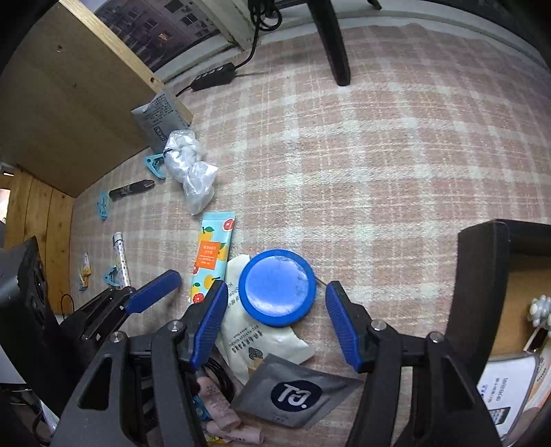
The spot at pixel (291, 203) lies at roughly 149 mm from the camera.
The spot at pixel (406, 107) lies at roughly 121 mm from the camera.
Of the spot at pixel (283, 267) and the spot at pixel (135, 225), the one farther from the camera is the spot at pixel (135, 225).
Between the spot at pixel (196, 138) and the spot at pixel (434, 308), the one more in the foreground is the spot at pixel (434, 308).
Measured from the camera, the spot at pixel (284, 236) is 147 mm away.
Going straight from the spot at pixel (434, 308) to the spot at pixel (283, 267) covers 104 mm.
